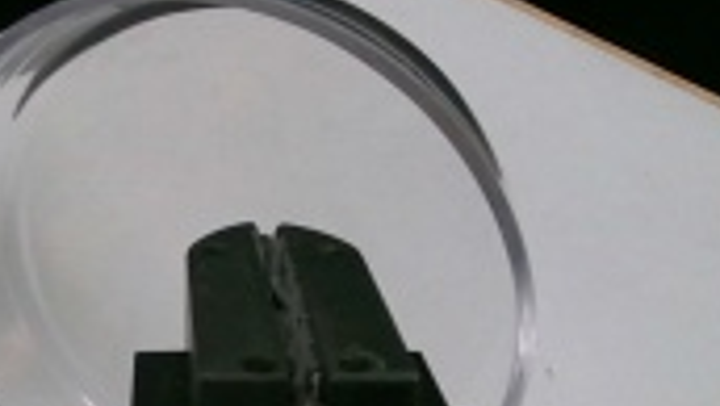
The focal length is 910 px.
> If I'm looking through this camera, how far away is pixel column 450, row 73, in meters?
0.455 meters
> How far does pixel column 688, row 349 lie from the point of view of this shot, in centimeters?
31.7 centimeters
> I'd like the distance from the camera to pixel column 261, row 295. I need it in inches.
3.7 inches
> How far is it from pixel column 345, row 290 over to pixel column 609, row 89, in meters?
0.379 meters
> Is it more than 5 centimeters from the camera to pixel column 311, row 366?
yes
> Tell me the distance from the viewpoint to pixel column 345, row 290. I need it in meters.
0.095 meters
